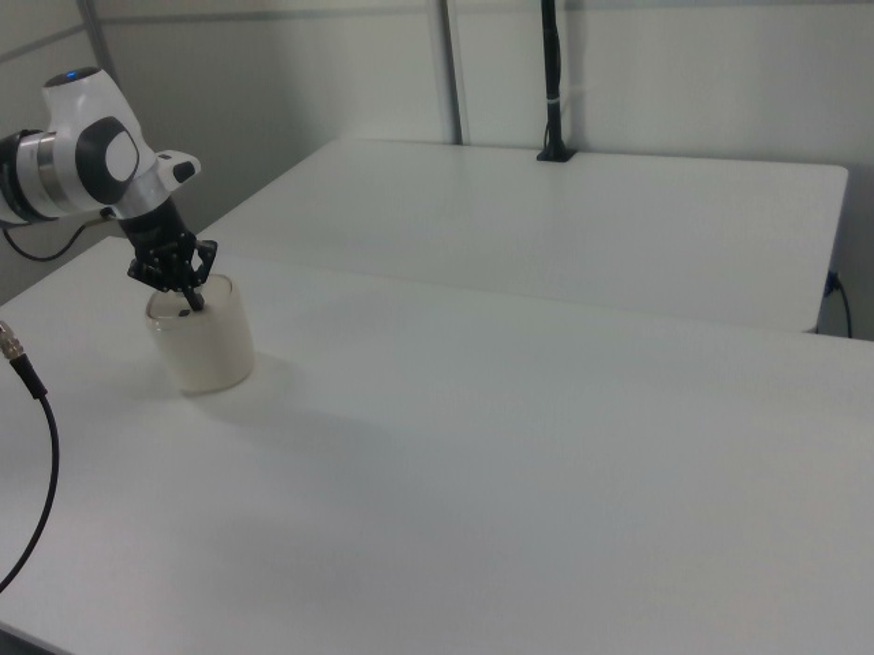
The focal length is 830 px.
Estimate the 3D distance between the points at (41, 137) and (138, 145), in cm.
12.0
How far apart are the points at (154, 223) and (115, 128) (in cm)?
15.0
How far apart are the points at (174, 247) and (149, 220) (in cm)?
6.6
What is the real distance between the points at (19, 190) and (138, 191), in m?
0.147
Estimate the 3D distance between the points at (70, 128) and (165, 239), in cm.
20.4
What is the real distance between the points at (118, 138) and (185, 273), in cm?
24.3
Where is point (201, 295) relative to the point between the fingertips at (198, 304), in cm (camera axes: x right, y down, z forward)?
0.9, -1.3, -1.8
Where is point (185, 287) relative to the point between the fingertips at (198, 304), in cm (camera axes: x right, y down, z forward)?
-1.1, -2.4, -3.0
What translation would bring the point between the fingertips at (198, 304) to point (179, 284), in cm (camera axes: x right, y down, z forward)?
-1.5, -2.8, -4.1
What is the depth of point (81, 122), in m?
0.931
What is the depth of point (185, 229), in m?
1.116
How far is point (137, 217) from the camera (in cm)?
106.6
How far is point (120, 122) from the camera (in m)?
0.989
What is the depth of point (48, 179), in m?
0.913
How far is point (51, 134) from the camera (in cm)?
92.8
